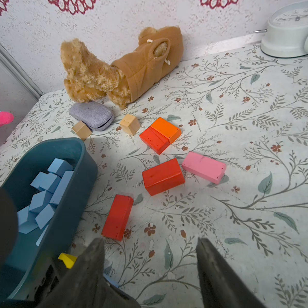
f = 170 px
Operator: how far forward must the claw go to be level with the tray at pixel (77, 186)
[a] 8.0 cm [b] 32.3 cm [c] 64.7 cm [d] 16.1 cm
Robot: [d]
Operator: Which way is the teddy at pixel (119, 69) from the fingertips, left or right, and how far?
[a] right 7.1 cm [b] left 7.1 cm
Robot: [b]
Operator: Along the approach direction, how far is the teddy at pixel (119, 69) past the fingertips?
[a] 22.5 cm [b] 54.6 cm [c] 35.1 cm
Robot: [c]
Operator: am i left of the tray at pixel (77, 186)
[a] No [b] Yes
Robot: [a]
